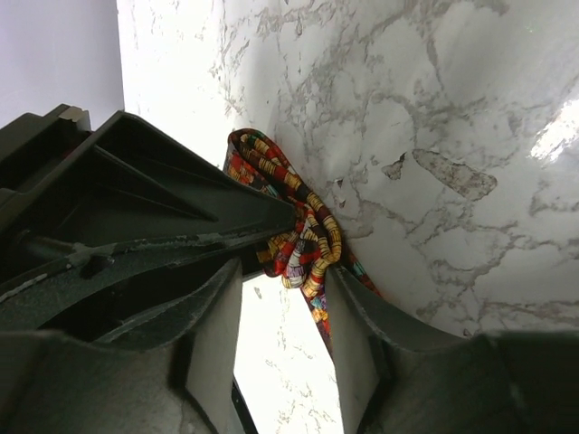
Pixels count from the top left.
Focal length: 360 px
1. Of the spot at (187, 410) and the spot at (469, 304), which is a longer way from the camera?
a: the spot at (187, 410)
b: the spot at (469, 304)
b: the spot at (469, 304)
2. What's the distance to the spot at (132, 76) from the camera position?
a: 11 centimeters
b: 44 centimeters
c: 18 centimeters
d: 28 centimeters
b: 44 centimeters
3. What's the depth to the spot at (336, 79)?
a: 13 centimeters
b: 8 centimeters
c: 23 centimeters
a: 13 centimeters
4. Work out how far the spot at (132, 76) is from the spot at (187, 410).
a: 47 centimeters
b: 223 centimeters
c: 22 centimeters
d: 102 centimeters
a: 47 centimeters
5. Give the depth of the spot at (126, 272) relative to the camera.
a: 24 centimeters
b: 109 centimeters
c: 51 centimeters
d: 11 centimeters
d: 11 centimeters
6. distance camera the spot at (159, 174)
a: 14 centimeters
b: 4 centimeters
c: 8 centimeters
a: 14 centimeters
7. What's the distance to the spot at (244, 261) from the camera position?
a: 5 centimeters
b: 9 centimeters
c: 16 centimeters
c: 16 centimeters
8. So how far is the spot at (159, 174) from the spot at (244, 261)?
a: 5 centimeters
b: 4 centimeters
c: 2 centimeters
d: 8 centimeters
a: 5 centimeters
